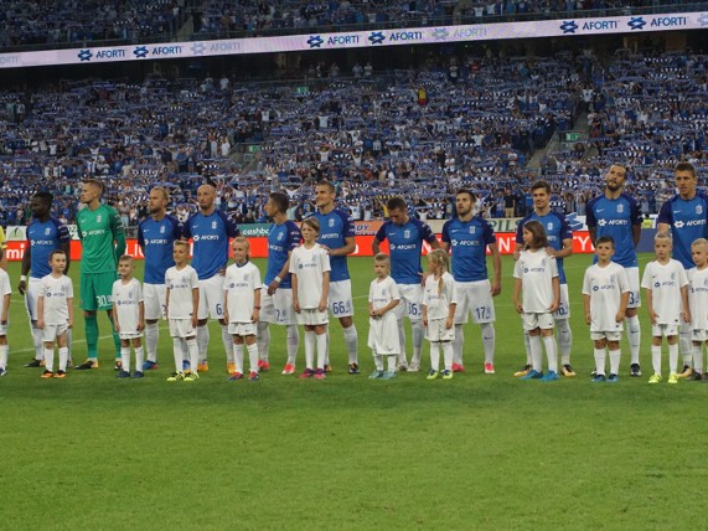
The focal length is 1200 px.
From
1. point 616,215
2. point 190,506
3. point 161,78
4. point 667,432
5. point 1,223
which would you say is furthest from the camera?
point 161,78

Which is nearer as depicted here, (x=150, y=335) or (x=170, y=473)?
(x=170, y=473)

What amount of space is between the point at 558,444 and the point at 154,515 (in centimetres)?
340

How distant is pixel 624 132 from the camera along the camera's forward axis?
42932 millimetres

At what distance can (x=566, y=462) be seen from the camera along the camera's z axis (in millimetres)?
9002

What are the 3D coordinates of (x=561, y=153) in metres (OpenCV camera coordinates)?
(7.43, -4.03, 43.03)

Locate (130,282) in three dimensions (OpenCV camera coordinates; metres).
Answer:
(-2.58, 0.19, 13.93)

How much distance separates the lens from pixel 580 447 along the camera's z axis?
9468 mm

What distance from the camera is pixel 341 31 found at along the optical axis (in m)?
47.8

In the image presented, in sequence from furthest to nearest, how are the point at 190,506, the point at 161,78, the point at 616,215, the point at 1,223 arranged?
the point at 161,78
the point at 1,223
the point at 616,215
the point at 190,506

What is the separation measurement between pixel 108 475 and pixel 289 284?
511 centimetres

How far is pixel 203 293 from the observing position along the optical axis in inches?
554

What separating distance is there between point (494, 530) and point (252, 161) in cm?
4085

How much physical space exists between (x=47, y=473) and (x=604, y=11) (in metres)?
38.6

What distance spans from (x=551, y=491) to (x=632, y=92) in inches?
1520

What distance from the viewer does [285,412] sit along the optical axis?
446 inches

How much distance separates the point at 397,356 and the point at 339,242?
159 centimetres

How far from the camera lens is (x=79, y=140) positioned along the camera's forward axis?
5038 cm

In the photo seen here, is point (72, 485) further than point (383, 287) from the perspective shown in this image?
No

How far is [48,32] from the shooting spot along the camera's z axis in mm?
52220

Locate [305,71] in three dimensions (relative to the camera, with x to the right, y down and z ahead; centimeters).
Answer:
(-207, -831, 5150)

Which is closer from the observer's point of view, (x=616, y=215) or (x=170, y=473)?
(x=170, y=473)

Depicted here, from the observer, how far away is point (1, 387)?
13502 mm
